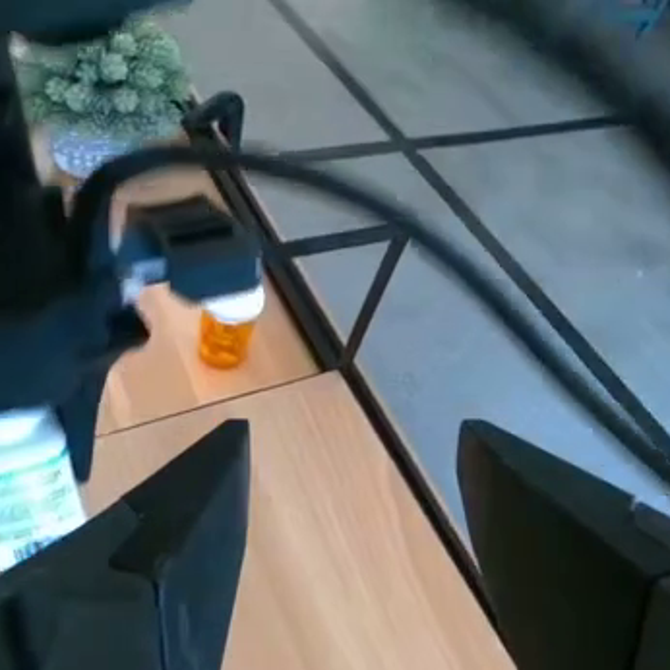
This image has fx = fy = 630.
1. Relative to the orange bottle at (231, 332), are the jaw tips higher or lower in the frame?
The jaw tips are lower in the frame.
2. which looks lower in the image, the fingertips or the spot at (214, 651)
The spot at (214, 651) is lower in the image.
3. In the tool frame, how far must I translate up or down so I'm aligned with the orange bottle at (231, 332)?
You'd move 3.6 in down.
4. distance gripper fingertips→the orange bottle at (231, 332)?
The gap is 13.6 in.
